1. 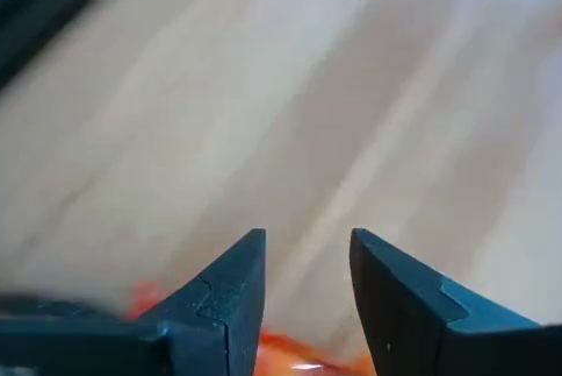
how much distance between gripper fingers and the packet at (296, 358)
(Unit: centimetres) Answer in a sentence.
From the fingertips, the distance to the packet at (296, 358) comes to 9.4 centimetres.

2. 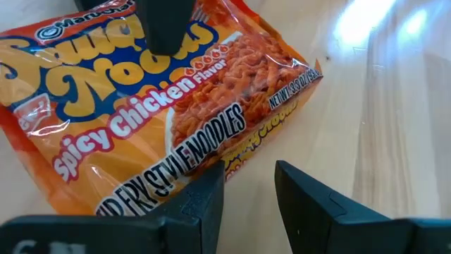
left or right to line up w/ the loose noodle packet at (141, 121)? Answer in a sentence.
To bring the tool in line with the loose noodle packet at (141, 121), nudge it left.

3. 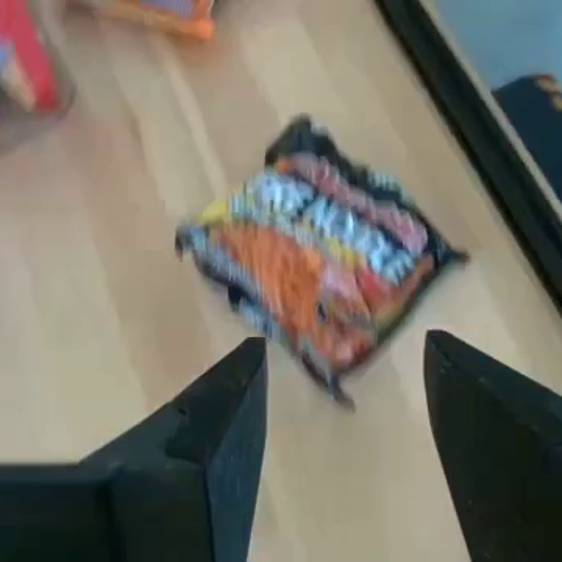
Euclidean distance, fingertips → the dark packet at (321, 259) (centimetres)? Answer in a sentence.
The distance separating the dark packet at (321, 259) from the fingertips is 17.0 centimetres.

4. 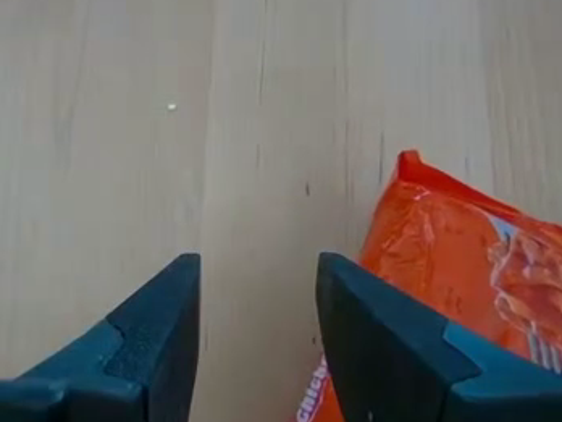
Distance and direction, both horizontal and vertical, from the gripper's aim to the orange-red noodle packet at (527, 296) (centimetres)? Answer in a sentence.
To line the gripper up with the orange-red noodle packet at (527, 296), it should move 7.0 centimetres right and 1.6 centimetres down.

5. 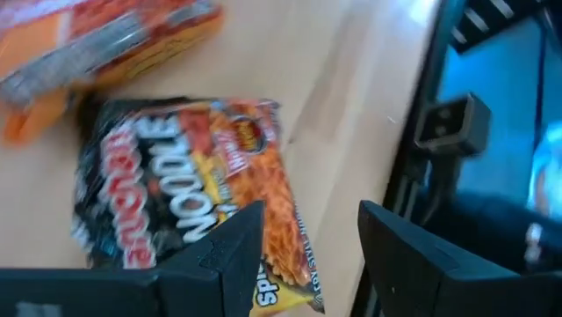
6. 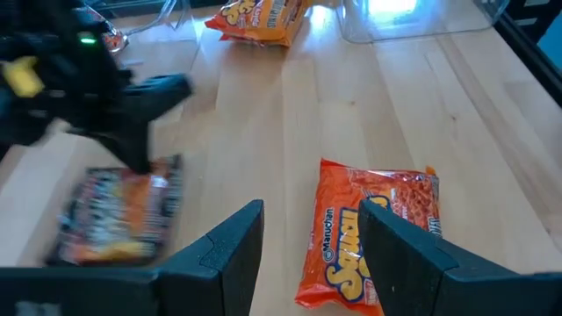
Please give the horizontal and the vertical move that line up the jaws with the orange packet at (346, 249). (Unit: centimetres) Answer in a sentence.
Getting the TCP in line with the orange packet at (346, 249) takes 4.1 centimetres right and 9.3 centimetres down.

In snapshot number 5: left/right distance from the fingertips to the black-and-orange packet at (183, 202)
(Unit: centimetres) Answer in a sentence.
For the fingers to line up with the black-and-orange packet at (183, 202), the hand should shift 6.0 centimetres left.

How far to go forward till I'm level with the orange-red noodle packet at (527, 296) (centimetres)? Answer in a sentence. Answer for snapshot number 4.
Moving straight along its axis, the tool tip reaches the level of the orange-red noodle packet at (527, 296) after 1.6 centimetres.

